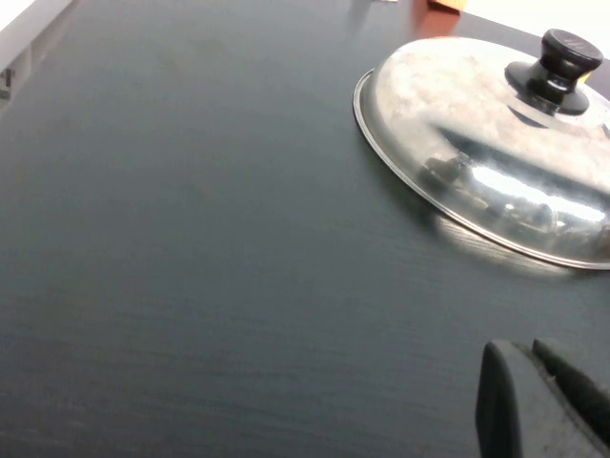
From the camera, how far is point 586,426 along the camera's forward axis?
0.265 feet

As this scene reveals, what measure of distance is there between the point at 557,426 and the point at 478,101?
296mm

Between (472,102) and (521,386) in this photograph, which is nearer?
(521,386)

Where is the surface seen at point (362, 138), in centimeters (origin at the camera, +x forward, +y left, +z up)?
(36.3, -3.9, 6.2)

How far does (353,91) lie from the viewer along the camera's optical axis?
0.411m

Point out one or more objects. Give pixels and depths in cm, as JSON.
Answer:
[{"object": "lid", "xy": [491, 143], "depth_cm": 32.4}]

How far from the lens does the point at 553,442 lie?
0.248 feet

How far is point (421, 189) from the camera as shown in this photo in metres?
0.338

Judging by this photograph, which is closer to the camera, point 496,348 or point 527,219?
point 496,348

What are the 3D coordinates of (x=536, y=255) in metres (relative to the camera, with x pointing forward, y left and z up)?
(0.324, -0.131, -0.010)

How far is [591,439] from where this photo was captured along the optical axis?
0.077 metres

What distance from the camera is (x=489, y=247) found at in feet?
1.036

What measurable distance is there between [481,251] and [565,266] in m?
0.054

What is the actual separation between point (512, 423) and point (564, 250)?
0.268 m

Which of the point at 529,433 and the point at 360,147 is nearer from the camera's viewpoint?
the point at 529,433

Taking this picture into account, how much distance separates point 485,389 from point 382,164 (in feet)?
0.813

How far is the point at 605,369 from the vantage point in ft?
0.890

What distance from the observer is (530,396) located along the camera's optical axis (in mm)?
87
